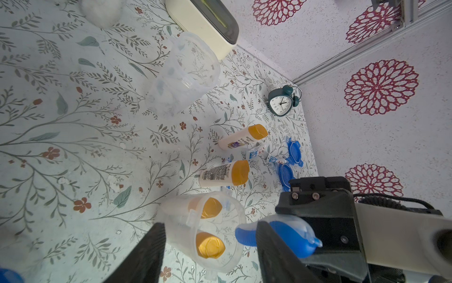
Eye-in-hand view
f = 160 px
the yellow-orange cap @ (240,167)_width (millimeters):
28
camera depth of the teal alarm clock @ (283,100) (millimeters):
569
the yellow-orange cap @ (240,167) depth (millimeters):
256
